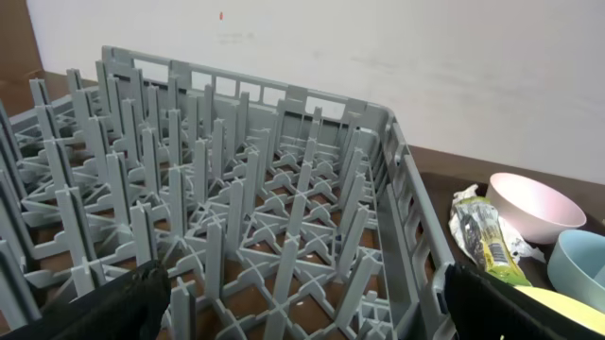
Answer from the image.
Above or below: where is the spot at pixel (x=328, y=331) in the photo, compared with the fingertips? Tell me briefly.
The spot at pixel (x=328, y=331) appears below the fingertips in the photo.
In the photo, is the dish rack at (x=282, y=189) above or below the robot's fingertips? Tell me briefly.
The dish rack at (x=282, y=189) appears above the robot's fingertips in the photo.
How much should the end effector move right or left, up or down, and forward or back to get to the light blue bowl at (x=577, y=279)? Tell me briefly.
Estimate: 27.9 cm right, 16.5 cm down and 16.0 cm forward.
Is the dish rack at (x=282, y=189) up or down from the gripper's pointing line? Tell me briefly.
Shift down.
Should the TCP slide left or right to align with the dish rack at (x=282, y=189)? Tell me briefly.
My answer: left.
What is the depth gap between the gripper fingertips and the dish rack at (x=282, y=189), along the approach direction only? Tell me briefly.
Close to 27.2 cm.
